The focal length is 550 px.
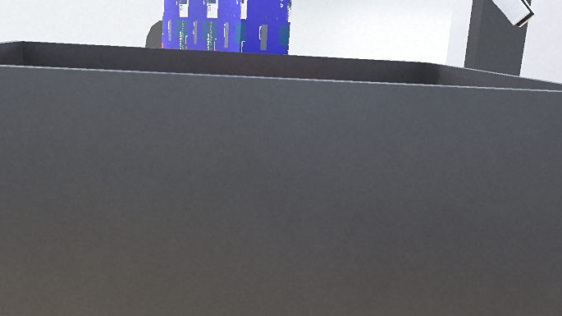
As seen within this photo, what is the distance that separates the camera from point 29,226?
0.25 metres

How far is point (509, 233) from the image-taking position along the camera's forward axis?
0.966 ft

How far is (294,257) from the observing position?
0.911 ft

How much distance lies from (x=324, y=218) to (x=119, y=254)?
101 mm

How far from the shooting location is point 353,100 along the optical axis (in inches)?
10.37

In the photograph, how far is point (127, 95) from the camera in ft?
0.81

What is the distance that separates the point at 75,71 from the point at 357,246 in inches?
6.27

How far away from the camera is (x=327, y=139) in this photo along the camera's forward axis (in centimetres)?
26.6

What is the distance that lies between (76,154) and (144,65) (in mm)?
254

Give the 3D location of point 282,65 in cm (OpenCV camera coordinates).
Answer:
(0.1, -8.6, 50.7)

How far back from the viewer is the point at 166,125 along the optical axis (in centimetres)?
25.2

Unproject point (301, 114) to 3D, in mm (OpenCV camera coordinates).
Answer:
(10, -21, 261)

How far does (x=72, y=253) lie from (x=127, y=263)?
26mm

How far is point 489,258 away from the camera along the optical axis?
0.971 feet

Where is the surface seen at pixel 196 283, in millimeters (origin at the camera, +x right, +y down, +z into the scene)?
(-42, 62, 272)

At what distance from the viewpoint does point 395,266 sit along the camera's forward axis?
288mm
